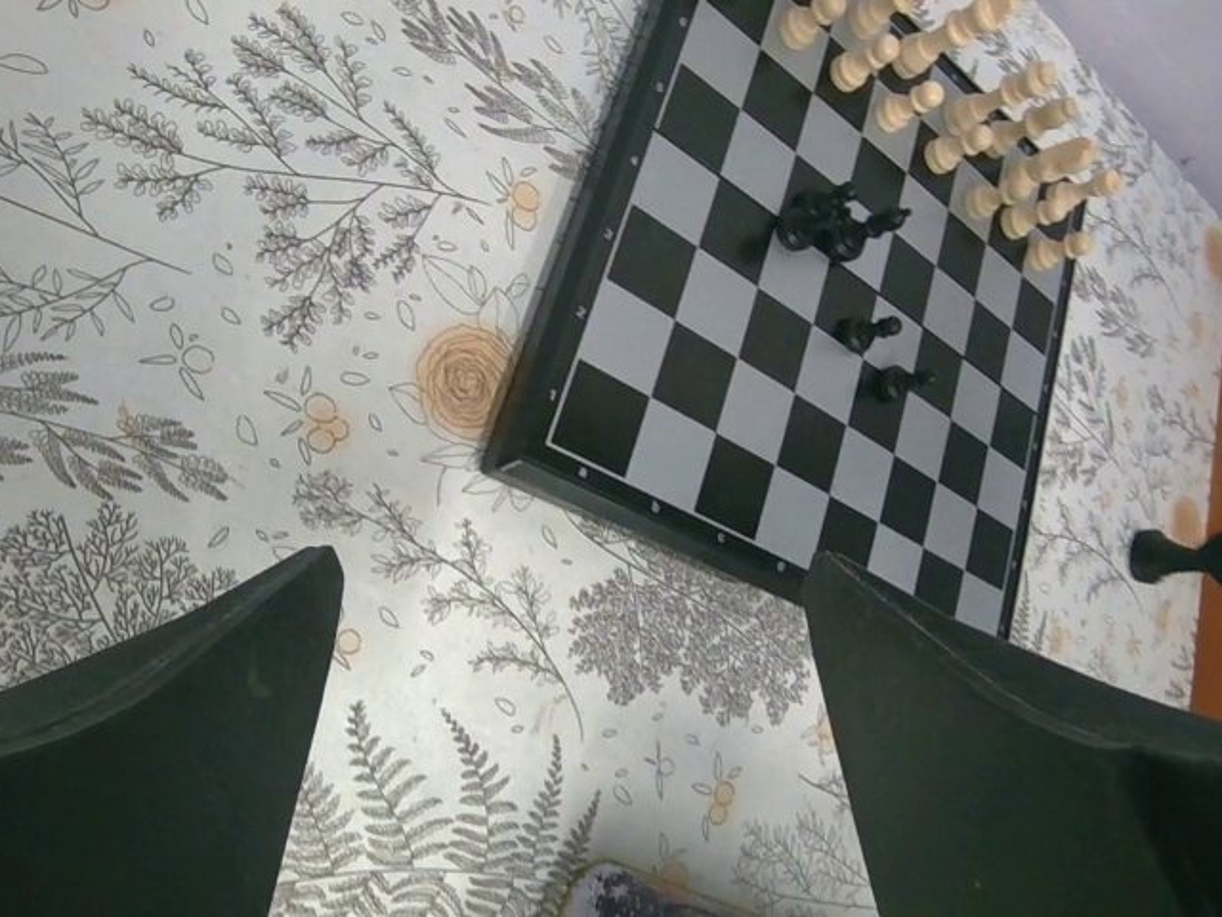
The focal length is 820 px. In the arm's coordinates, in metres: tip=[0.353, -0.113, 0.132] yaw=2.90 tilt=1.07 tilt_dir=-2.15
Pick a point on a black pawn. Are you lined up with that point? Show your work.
Black pawn: pixel (856, 333)
Spot straight below the gripper: (373, 561)
Offset right in the image ≈ 0.193 m
Offset up in the image ≈ 0.094 m
Image right, in the arm's axes = (cos(yaw), sin(yaw)) = (cos(2.90), sin(2.90)) = (-0.971, 0.239)
Image up, in the arm's axes = (-sin(yaw), cos(yaw)) = (-0.239, -0.971)
Move = offset right × image right + offset up × image up = 0.193 × (-0.971, 0.239) + 0.094 × (-0.239, -0.971) = (-0.210, -0.045) m
Goal = tip + move = (0.353, -0.113) + (-0.210, -0.045) = (0.143, -0.158) m
Length of the move = √((-0.210)² + (-0.045)²) = 0.215 m
Lined up (within 0.02 m)? 0.215 ≥ 0.02, so no
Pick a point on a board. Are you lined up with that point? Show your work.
Board: pixel (688, 421)
Spot straight below the gripper: (373, 561)
Offset right in the image ≈ 0.110 m
Offset up in the image ≈ 0.051 m
Image right, in the arm's axes = (cos(yaw), sin(yaw)) = (cos(2.90), sin(2.90)) = (-0.971, 0.239)
Image up, in the arm's axes = (-sin(yaw), cos(yaw)) = (-0.239, -0.971)
Move = offset right × image right + offset up × image up = 0.110 × (-0.971, 0.239) + 0.051 × (-0.239, -0.971) = (-0.119, -0.023) m
Goal = tip + move = (0.353, -0.113) + (-0.119, -0.023) = (0.234, -0.136) m
Length of the move = √((-0.119)² + (-0.023)²) = 0.121 m
Lined up (within 0.02 m)? 0.121 ≥ 0.02, so no
